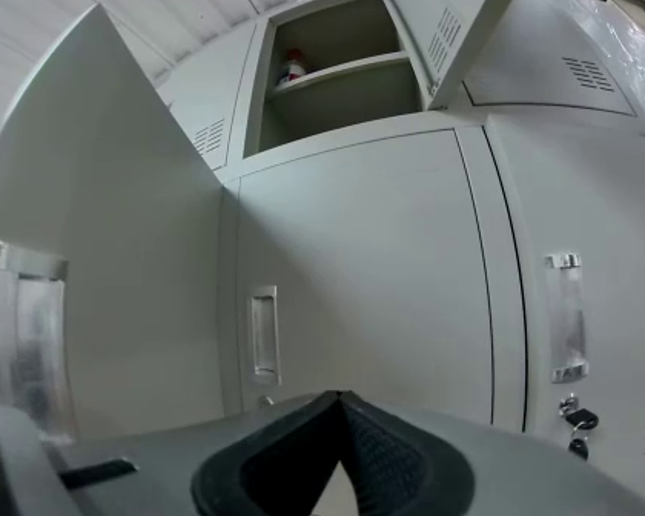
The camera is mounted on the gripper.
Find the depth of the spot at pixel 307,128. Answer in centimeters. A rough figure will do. 48
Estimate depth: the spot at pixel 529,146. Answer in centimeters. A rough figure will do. 17
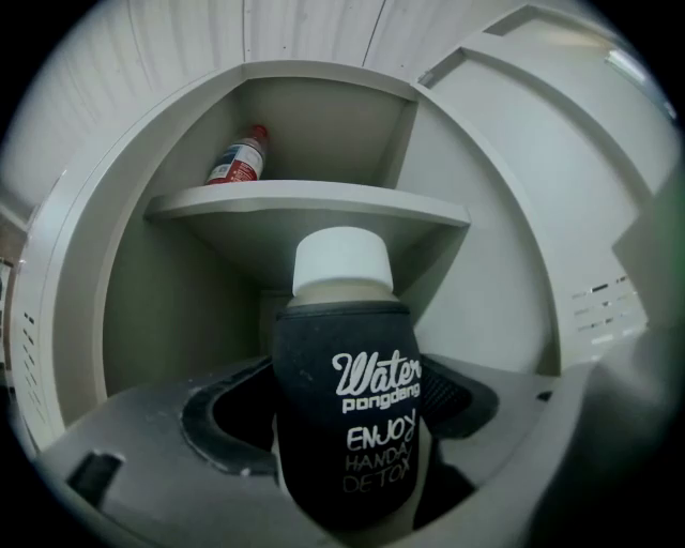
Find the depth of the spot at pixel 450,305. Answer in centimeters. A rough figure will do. 16
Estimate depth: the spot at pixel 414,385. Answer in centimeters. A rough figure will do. 8
